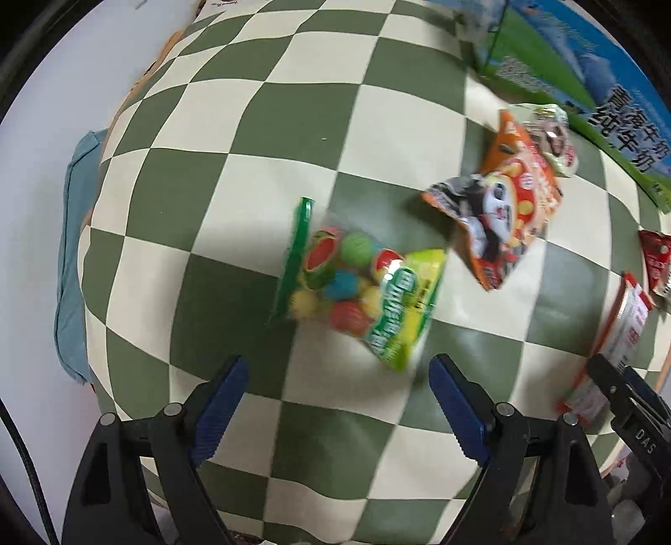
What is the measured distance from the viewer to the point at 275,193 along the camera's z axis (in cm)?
14.0

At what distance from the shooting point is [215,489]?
0.125 metres

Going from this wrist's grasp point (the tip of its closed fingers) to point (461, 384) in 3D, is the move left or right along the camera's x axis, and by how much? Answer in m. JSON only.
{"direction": "right", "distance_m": 0.046}

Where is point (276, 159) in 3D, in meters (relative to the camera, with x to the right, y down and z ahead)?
(-0.036, -0.074, 0.141)

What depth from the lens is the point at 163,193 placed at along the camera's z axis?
0.469 feet

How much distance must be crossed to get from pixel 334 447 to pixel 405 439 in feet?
0.139

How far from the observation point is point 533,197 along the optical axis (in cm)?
11.8

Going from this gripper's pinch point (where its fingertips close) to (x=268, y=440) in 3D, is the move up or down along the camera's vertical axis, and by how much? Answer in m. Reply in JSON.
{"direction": "down", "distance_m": 0.059}

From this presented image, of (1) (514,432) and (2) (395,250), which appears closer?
(1) (514,432)

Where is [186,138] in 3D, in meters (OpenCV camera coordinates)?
(-0.110, -0.106, 0.145)

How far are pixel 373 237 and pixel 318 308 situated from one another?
0.151 ft

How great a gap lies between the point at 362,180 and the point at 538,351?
0.156 metres

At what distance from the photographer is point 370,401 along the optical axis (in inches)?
5.21

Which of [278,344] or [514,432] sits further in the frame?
[278,344]

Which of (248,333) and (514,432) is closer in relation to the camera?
(514,432)

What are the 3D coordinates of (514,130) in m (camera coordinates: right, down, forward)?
(0.118, -0.101, 0.118)

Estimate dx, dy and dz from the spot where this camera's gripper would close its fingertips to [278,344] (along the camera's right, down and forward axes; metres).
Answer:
(-0.031, -0.001, 0.004)

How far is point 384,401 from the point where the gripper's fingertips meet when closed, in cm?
4.2

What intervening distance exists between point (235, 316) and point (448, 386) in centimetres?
11.2

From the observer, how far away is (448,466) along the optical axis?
4.94 inches

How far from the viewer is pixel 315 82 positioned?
144 millimetres

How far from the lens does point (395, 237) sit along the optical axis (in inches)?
5.33

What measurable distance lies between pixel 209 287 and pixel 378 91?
0.168 m

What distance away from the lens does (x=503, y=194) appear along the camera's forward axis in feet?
0.393

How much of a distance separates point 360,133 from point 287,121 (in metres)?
0.048
